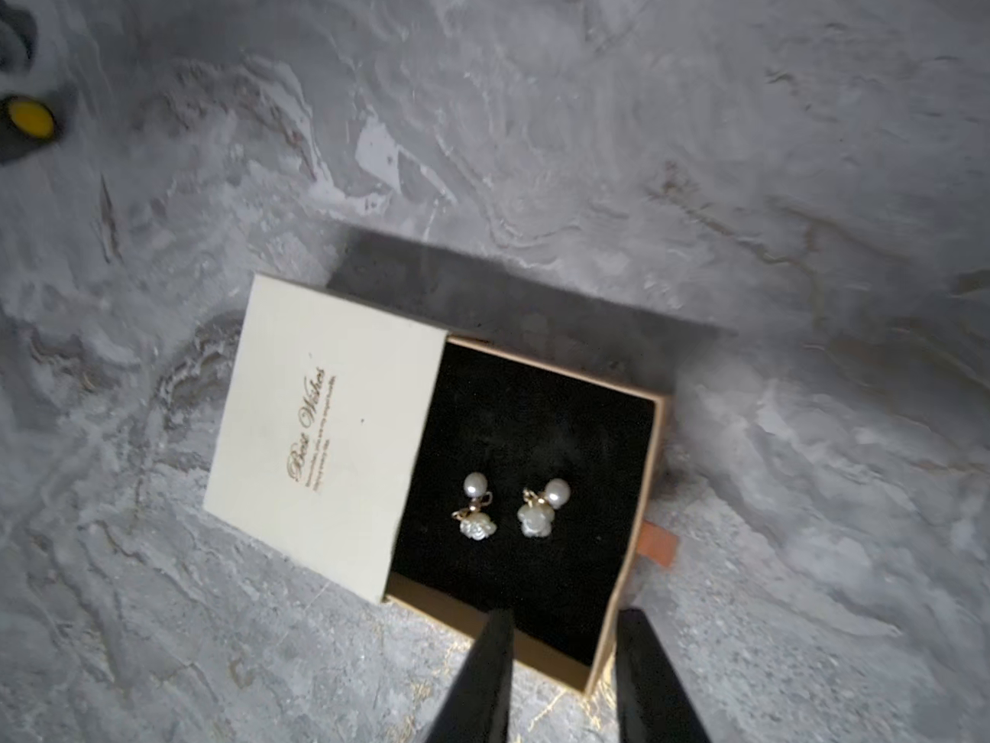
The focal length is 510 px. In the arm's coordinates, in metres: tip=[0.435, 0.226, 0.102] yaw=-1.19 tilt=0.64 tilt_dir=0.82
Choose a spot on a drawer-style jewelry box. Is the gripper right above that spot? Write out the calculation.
Drawer-style jewelry box: pixel (331, 416)
Where the gripper would land: (638, 548)
Offset right in the image ≈ -0.107 m
Offset up in the image ≈ 0.036 m
Image right, in the arm's axes = (cos(yaw), sin(yaw)) = (cos(-1.19), sin(-1.19)) = (0.372, -0.928)
Image up, in the arm's axes = (-sin(yaw), cos(yaw)) = (0.928, 0.372)
Move = offset right · image right + offset up · image up = -0.107 · (0.372, -0.928) + 0.036 · (0.928, 0.372) = (-0.006, 0.113) m
Goal = tip + move = (0.435, 0.226) + (-0.006, 0.113) = (0.429, 0.339) m
Distance to move = √((-0.006)² + 0.113²) = 0.113 m
Lined up (within 0.02 m)? 0.113 ≥ 0.02, so no
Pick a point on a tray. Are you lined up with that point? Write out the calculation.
Tray: pixel (639, 471)
Where the gripper would land: (638, 548)
Offset right in the image ≈ 0.000 m
Offset up in the image ≈ 0.022 m
Image right, in the arm's axes = (cos(yaw), sin(yaw)) = (cos(-1.19), sin(-1.19)) = (0.372, -0.928)
Image up, in the arm's axes = (-sin(yaw), cos(yaw)) = (0.928, 0.372)
Move = offset right · image right + offset up · image up = 0.000 · (0.372, -0.928) + 0.022 · (0.928, 0.372) = (0.020, 0.008) m
Goal = tip + move = (0.435, 0.226) + (0.020, 0.008) = (0.455, 0.234) m
Distance to move = √(0.020² + 0.008²) = 0.022 m
Lined up (within 0.02 m)? 0.022 ≥ 0.02, so no
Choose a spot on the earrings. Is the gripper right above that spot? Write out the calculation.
Earrings: pixel (537, 514)
Where the gripper would land: (638, 548)
Offset right in the image ≈ -0.032 m
Offset up in the image ≈ 0.009 m
Image right, in the arm's axes = (cos(yaw), sin(yaw)) = (cos(-1.19), sin(-1.19)) = (0.372, -0.928)
Image up, in the arm's axes = (-sin(yaw), cos(yaw)) = (0.928, 0.372)
Move = offset right · image right + offset up · image up = -0.032 · (0.372, -0.928) + 0.009 · (0.928, 0.372) = (-0.004, 0.033) m
Goal = tip + move = (0.435, 0.226) + (-0.004, 0.033) = (0.431, 0.259) m
Distance to move = √((-0.004)² + 0.033²) = 0.033 m
Lined up (within 0.02 m)? 0.033 ≥ 0.02, so no
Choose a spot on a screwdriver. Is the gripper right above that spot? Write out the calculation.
Screwdriver: pixel (6, 131)
Where the gripper would land: (638, 548)
Offset right in the image ≈ -0.353 m
Offset up in the image ≈ 0.180 m
Image right, in the arm's axes = (cos(yaw), sin(yaw)) = (cos(-1.19), sin(-1.19)) = (0.372, -0.928)
Image up, in the arm's axes = (-sin(yaw), cos(yaw)) = (0.928, 0.372)
Move = offset right · image right + offset up · image up = -0.353 · (0.372, -0.928) + 0.180 · (0.928, 0.372) = (0.036, 0.395) m
Goal = tip + move = (0.435, 0.226) + (0.036, 0.395) = (0.471, 0.621) m
Distance to move = √(0.036² + 0.395²) = 0.397 m
Lined up (within 0.02 m)? 0.397 ≥ 0.02, so no
